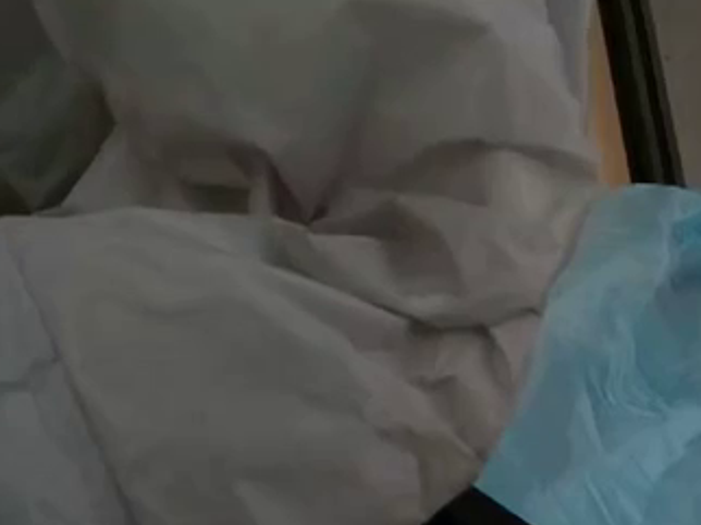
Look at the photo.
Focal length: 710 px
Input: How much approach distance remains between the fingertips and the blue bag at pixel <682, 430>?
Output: 109 mm
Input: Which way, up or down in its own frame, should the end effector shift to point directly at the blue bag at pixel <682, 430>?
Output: Down
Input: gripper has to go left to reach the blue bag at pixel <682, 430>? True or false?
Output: False
